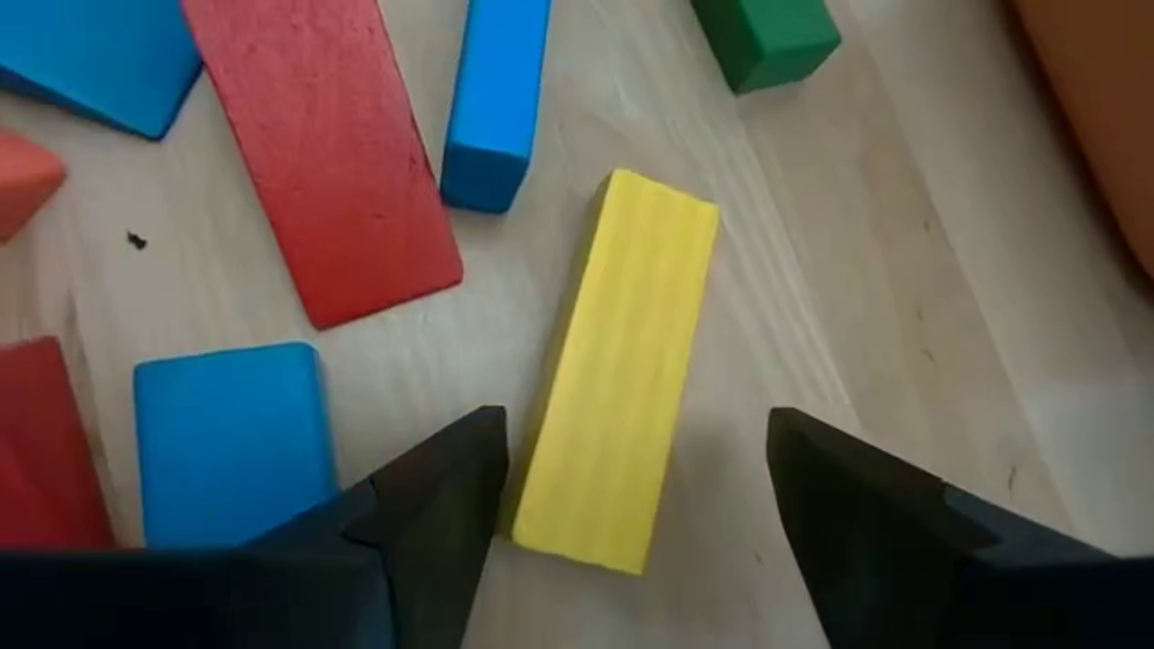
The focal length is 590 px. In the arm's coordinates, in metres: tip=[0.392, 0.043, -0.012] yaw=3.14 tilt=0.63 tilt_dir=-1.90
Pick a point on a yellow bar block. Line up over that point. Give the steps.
Yellow bar block: at (621, 361)
Where the gripper would land: (637, 424)
Gap right in the image ≈ -0.007 m
Gap up in the image ≈ 0.009 m
Image right, in the arm's axes = (cos(yaw), sin(yaw)) = (cos(3.14), sin(3.14)) = (-1.000, 0.002)
Image up, in the arm's axes = (-sin(yaw), cos(yaw)) = (-0.002, -1.000)
Move = gap right × image right + gap up × image up = -0.007 × (-1.000, 0.002) + 0.009 × (-0.002, -1.000) = (0.007, -0.009) m
New position = tip + move = (0.392, 0.043) + (0.007, -0.009) = (0.399, 0.034) m
Distance to move = √(0.007² + (-0.009)²) = 0.011 m
Lined up before moving (within 0.02 m)? 0.011 < 0.02, so yes
